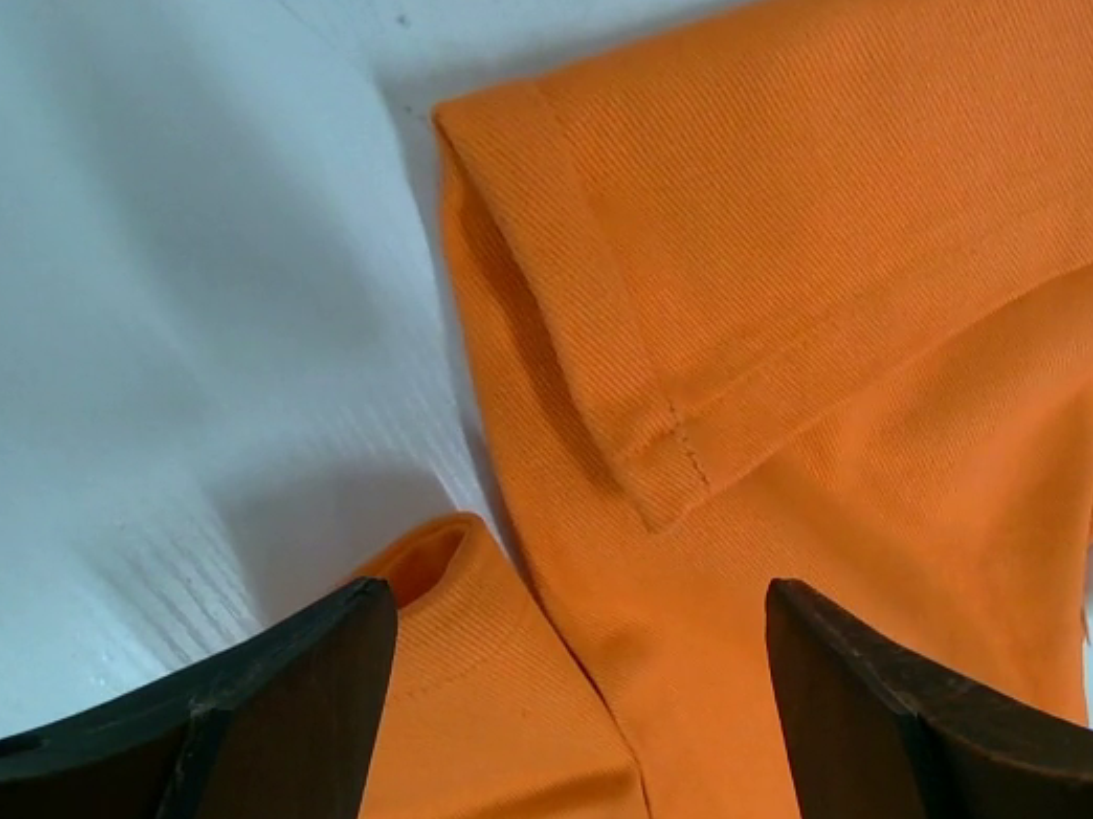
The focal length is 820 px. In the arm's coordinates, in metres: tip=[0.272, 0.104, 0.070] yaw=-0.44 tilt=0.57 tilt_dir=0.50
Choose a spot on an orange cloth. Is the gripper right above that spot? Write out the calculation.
Orange cloth: at (846, 281)
Going straight down, the gripper lands at: (503, 483)
Error right in the picture ≈ 0.089 m
Error up in the picture ≈ 0.042 m
Picture right, in the arm's axes = (cos(yaw), sin(yaw)) = (cos(-0.44), sin(-0.44)) = (0.905, -0.426)
Picture up, in the arm's axes = (-sin(yaw), cos(yaw)) = (0.426, 0.905)
Move = error right × picture right + error up × picture up = 0.089 × (0.905, -0.426) + 0.042 × (0.426, 0.905) = (0.098, 0.000) m
Goal = tip + move = (0.272, 0.104) + (0.098, 0.000) = (0.370, 0.104) m
Distance to move = √(0.098² + 0.000²) = 0.098 m
Lined up (within 0.02 m)? 0.098 ≥ 0.02, so no
